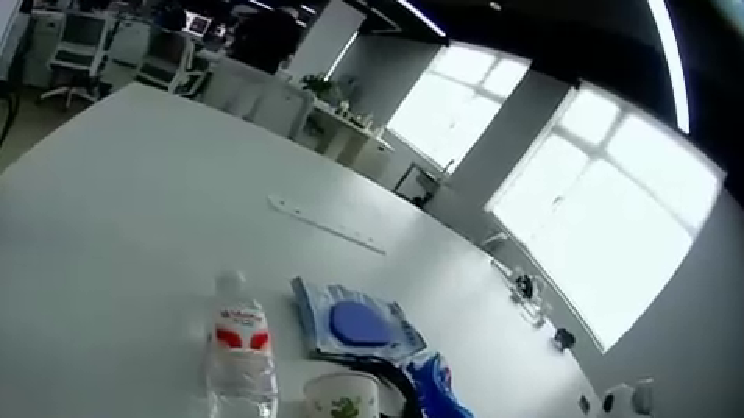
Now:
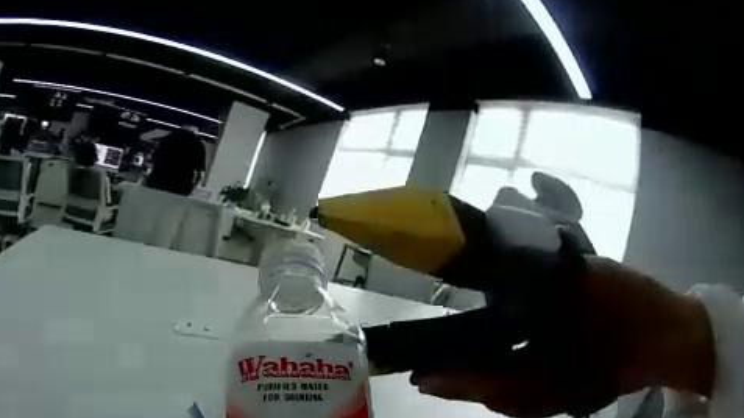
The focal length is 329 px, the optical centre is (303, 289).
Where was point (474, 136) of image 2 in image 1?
[567, 110]
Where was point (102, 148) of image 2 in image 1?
[190, 16]
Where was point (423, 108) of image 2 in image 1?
[525, 63]
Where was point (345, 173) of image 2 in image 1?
[429, 96]
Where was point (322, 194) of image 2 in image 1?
[401, 107]
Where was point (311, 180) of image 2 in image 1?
[393, 90]
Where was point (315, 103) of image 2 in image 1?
[417, 21]
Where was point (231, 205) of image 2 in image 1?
[311, 94]
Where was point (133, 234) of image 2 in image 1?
[214, 102]
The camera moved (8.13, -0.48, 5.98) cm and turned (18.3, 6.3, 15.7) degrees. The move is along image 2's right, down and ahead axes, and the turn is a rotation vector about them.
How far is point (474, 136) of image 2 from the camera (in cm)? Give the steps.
In image 1: (567, 110)
Lens distortion: too large to triangulate
Depth by eye: about 267.7 cm
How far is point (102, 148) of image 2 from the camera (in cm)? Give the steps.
In image 1: (190, 16)
Lens distortion: too large to triangulate
Depth by eye: about 272.3 cm
